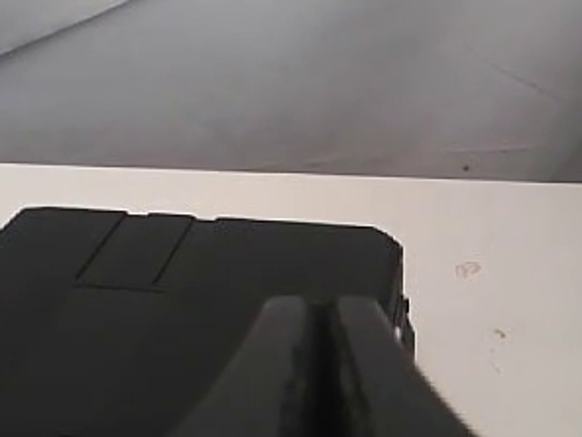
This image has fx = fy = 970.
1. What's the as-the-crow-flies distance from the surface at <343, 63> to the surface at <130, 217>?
It comes to 49.3 centimetres.
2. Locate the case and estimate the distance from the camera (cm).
<36, 404>, 38.8 centimetres
